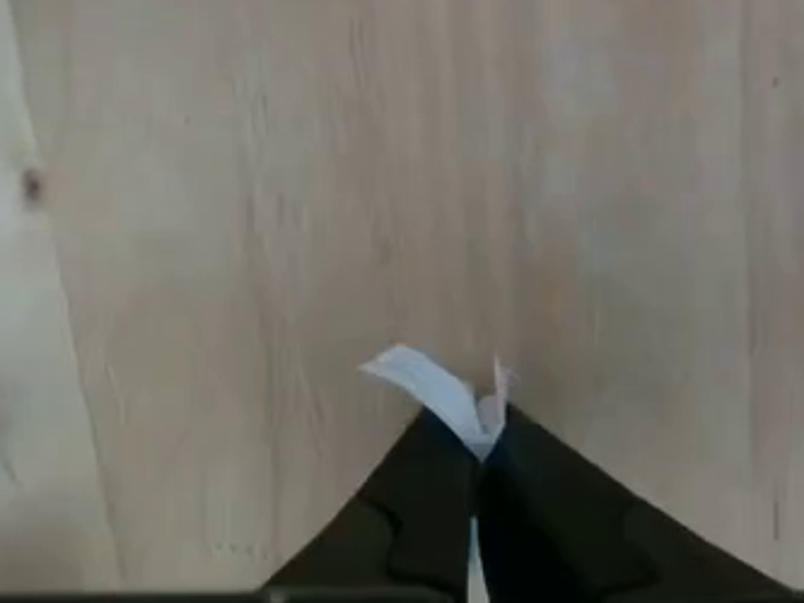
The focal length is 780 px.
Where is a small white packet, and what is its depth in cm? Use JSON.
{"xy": [443, 389], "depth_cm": 10.0}
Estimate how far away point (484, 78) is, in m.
0.092
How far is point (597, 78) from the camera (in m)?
0.092
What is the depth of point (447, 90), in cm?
9.2
